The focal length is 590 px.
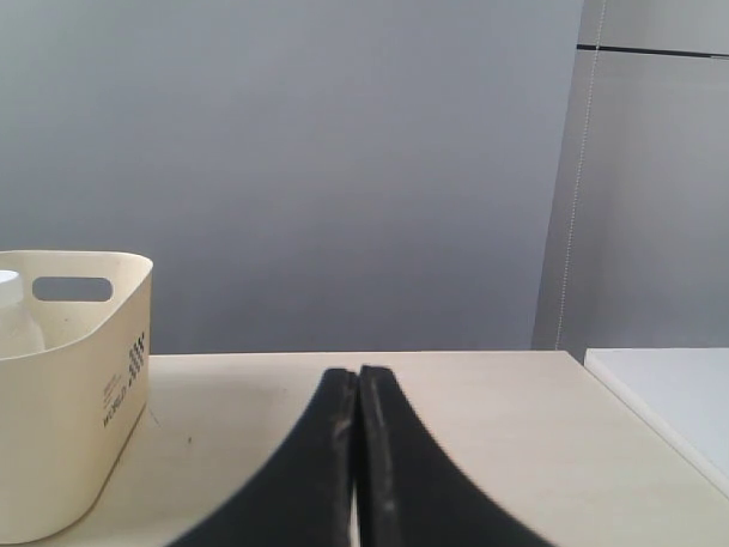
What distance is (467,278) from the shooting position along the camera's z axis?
0.98 metres

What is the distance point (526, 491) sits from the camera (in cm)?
48.8

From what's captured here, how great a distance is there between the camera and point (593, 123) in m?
0.96

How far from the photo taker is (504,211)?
0.95 m

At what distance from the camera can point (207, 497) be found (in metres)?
0.47

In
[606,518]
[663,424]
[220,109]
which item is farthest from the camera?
[220,109]

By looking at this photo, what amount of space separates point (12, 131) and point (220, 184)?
0.993 ft

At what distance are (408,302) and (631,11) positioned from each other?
0.57 m

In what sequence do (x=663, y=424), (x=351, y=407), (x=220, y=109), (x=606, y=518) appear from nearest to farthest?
(x=351, y=407), (x=606, y=518), (x=663, y=424), (x=220, y=109)

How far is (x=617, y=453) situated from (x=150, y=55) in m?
0.77

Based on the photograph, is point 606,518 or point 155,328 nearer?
point 606,518

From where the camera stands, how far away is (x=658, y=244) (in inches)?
41.30

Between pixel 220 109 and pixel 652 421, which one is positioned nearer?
pixel 652 421

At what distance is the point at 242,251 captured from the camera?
3.085 ft

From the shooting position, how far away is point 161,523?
17.19 inches

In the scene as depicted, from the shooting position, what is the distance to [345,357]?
0.71 m

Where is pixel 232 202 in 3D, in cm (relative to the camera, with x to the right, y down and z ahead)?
(-20.4, -11.0, 91.2)

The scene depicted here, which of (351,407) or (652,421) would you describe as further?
(652,421)

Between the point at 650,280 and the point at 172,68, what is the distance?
0.88 meters

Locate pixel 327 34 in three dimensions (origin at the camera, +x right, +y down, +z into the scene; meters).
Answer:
(-0.053, -0.344, 0.838)

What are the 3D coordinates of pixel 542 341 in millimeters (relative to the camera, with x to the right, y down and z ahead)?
(328, 125, 1094)

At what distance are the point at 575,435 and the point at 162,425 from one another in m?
0.39

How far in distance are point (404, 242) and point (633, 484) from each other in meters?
0.53
